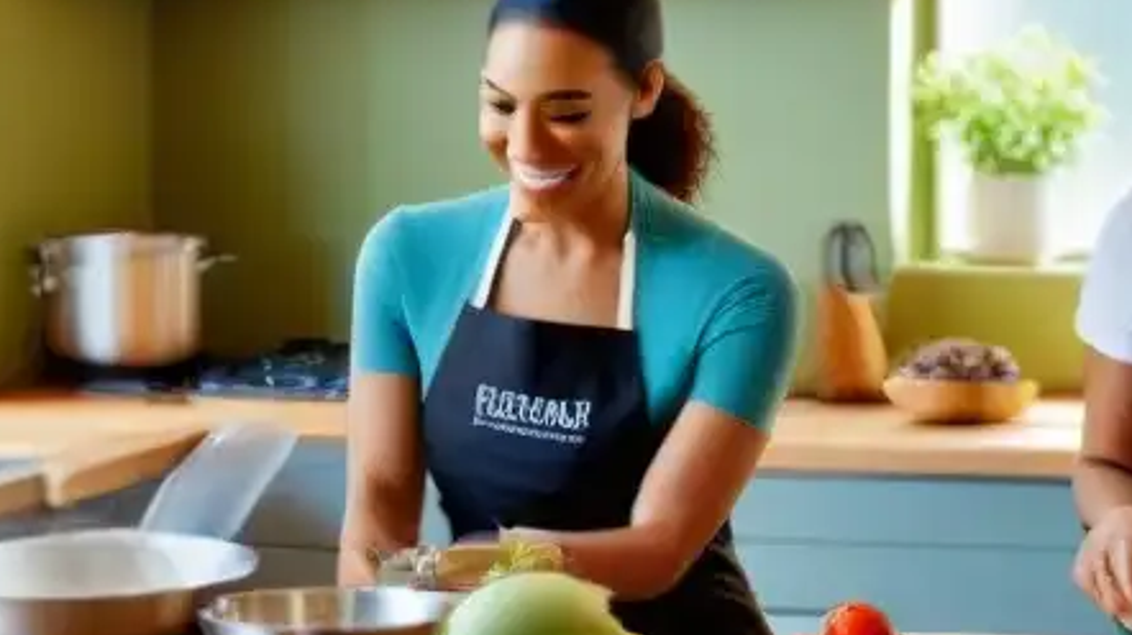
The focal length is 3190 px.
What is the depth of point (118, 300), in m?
5.254
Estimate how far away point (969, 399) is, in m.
5.008
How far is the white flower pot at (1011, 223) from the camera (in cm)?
542.6
